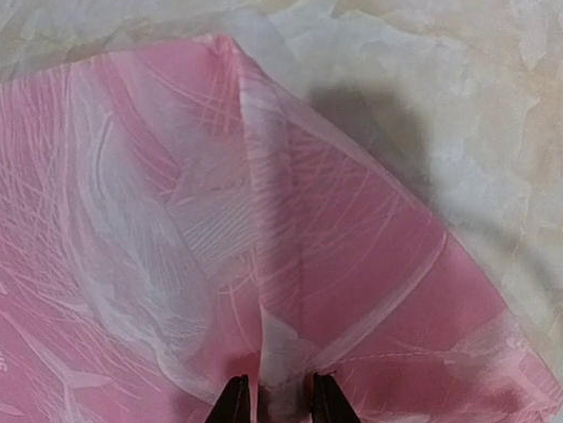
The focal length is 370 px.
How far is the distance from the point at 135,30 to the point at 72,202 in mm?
53

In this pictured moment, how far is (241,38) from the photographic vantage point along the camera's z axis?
9.4cm

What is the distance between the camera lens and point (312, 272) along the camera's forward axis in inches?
3.79

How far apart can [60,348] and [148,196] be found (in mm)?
65

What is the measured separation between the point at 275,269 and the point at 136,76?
0.209 ft

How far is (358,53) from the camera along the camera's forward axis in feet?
0.306

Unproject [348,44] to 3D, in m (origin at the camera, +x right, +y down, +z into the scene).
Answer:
(0.018, -0.045, 0.093)

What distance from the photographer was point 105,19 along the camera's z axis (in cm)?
9.3

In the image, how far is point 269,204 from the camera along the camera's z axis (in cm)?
9.4

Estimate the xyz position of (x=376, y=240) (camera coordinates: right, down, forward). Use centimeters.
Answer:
(2.5, 0.8, 9.6)

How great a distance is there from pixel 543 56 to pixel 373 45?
5.9 cm

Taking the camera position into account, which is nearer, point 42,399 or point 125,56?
point 125,56

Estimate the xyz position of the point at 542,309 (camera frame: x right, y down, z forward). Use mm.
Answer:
(90, 34, 103)

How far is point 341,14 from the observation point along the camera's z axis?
0.092 m

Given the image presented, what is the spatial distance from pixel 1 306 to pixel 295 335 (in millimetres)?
103

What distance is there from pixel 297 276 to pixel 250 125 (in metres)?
0.041

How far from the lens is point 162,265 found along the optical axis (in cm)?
9.8

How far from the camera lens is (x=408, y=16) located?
0.091m

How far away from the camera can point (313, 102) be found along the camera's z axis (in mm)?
96
